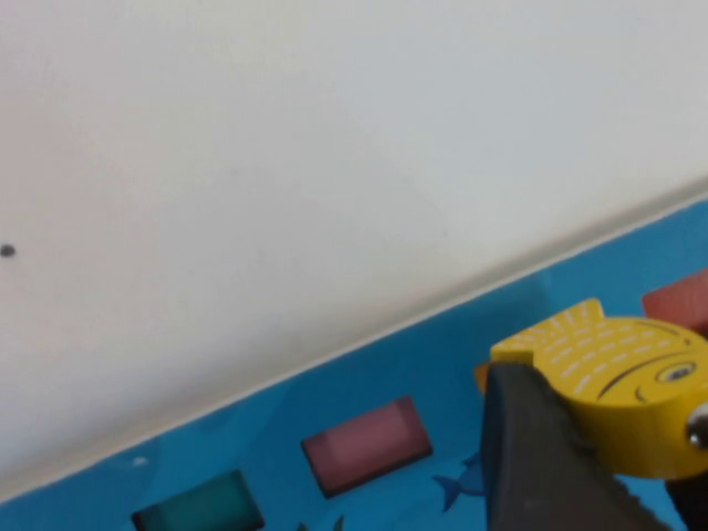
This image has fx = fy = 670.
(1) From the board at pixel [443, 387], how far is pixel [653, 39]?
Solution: Estimated: 87 mm.
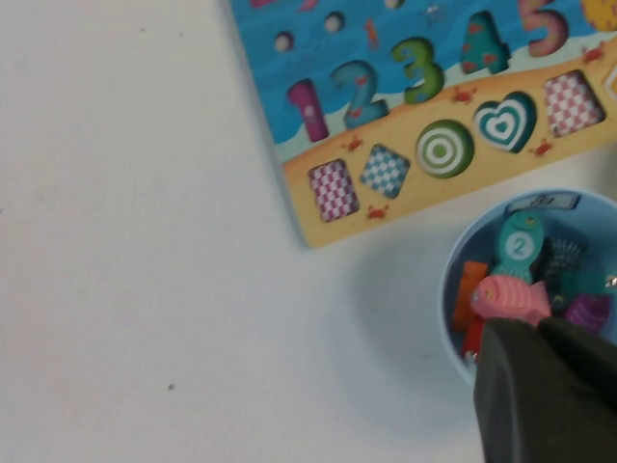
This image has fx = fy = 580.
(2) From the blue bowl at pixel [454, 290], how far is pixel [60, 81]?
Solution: Estimated: 282 mm.
